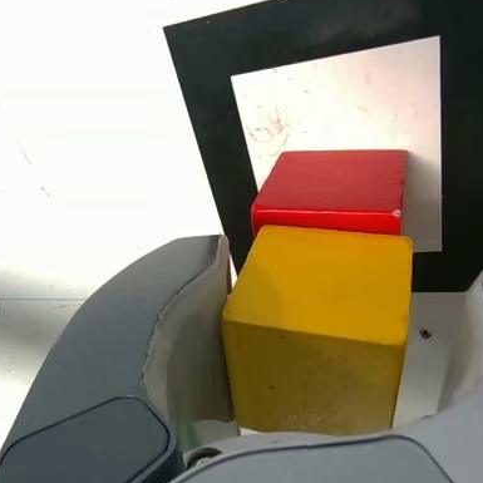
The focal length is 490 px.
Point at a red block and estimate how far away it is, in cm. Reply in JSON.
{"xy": [339, 186], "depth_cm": 14.0}
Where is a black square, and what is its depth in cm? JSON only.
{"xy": [472, 134], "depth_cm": 14.4}
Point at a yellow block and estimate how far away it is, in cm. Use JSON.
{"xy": [309, 315], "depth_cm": 10.7}
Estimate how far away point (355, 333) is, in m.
0.102
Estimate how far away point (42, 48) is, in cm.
17.0
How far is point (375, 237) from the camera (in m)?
0.123
